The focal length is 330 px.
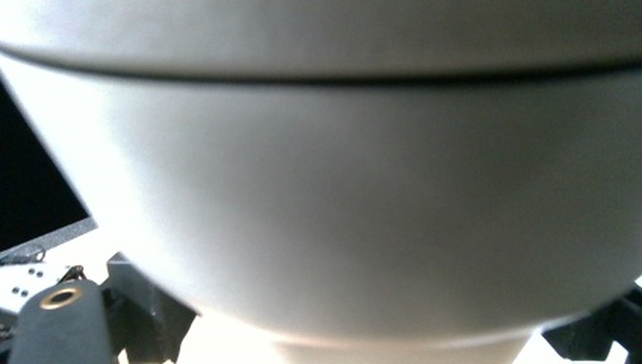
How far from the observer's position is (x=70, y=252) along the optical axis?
0.483 metres

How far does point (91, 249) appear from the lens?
1.599 feet
